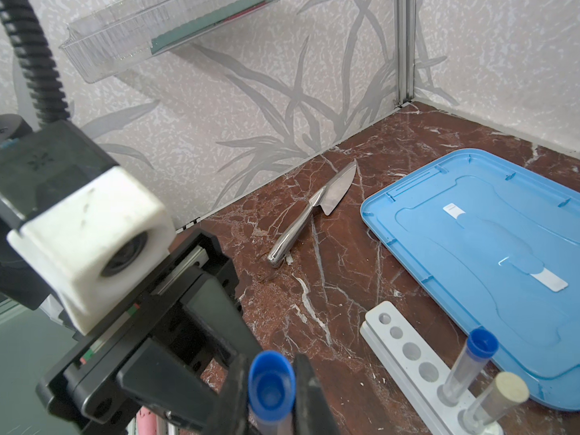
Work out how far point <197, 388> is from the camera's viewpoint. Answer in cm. 11.0 cm, roughly.
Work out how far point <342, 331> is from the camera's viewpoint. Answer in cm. 38.6 cm, roughly.
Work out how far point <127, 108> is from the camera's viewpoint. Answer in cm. 53.4 cm, roughly.
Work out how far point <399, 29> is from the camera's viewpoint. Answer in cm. 65.9 cm, roughly.
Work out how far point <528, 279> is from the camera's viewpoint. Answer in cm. 36.4 cm, roughly.
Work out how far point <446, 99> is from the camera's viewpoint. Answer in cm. 67.8 cm, roughly.
